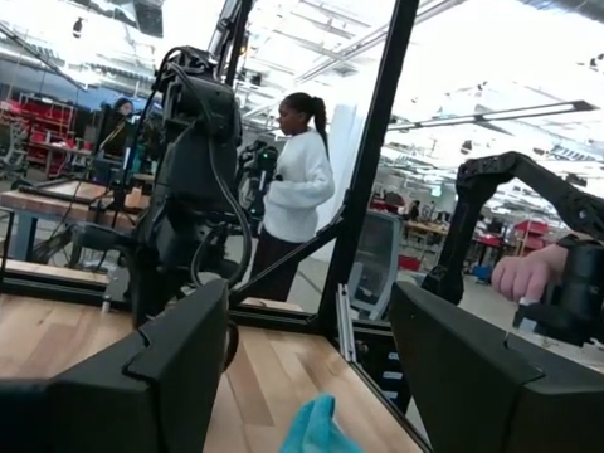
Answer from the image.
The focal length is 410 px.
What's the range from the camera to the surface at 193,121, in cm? 40.3 centimetres.
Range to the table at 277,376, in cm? That's 59.9 centimetres.
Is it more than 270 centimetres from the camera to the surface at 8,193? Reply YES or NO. NO
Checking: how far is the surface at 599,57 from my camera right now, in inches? The surface at 599,57 sits about 141.4 inches away.
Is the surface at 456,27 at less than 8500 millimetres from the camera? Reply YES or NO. YES
